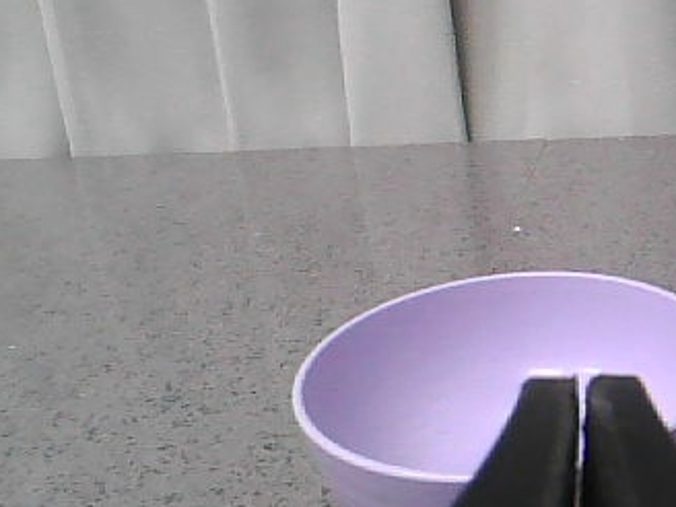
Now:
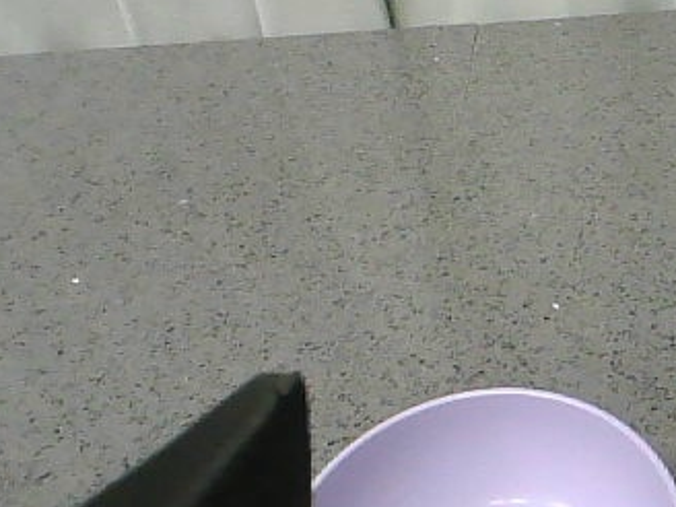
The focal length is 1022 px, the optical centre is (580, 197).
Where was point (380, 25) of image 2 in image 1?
[457, 138]
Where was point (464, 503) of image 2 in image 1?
[499, 382]
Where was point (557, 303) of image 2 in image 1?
hidden
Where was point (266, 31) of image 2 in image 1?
[354, 141]
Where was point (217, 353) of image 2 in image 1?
[270, 327]
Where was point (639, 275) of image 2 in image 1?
out of view
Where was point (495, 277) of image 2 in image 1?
hidden
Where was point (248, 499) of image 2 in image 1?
on the gripper
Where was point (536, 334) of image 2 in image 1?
hidden
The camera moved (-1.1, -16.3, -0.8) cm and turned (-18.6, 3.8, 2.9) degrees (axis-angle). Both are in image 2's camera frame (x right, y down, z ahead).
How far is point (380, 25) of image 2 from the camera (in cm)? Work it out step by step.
Match in image 1: (457, 138)
Lens distortion: small
With the camera's turn undone = (457, 138) rotated by (18.6, -3.8, -2.9) degrees = (363, -208)
Disparity in y = -208 − 25 = -233 px
Pixels from centre = -208 − 197 = -405 px
Depth = (focal length × move down − pixels from centre × move ahead) / disparity = (1022 × (-16.3) − (-405) × (-0.8)) / (-233) = (-16658.6 − 324) / (-233) = -16982.6 / (-233) = 72.9 cm
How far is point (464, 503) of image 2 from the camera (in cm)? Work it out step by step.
Match in image 1: (499, 382)
Lens distortion: small
With the camera's turn undone = (499, 382) rotated by (18.6, -3.8, -2.9) degrees = (432, 53)
Disparity in y = 53 − 503 = -450 px
Pixels from centre = 53 − 197 = -144 px
Depth = (focal length × move down − pixels from centre × move ahead) / disparity = (1022 × (-16.3) − (-144) × (-0.8)) / (-450) = (-16658.6 − 115.2) / (-450) = -16773.8 / (-450) = 37.3 cm
